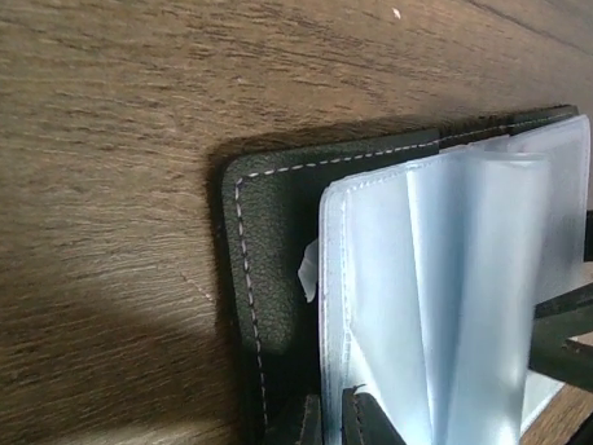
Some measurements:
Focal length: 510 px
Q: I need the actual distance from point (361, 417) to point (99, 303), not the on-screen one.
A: 43mm
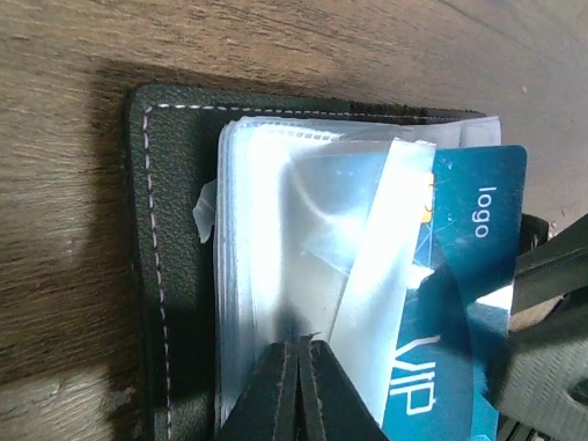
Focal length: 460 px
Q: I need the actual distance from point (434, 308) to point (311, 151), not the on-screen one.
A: 47mm
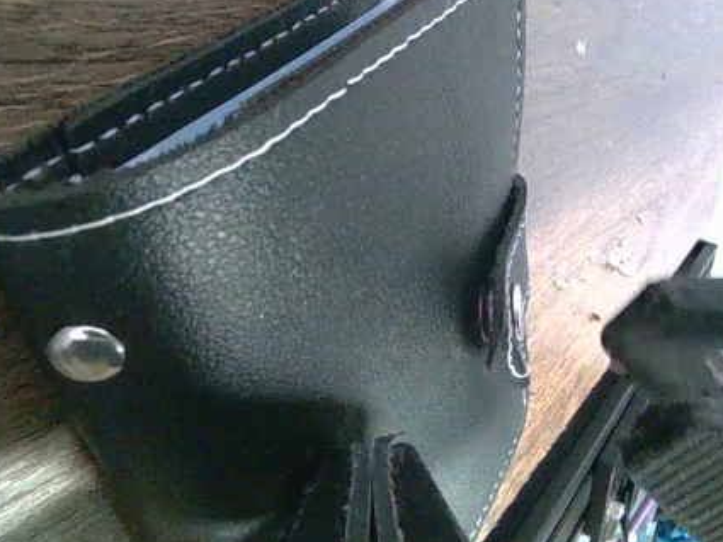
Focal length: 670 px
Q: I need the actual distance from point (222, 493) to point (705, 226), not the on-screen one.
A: 583mm
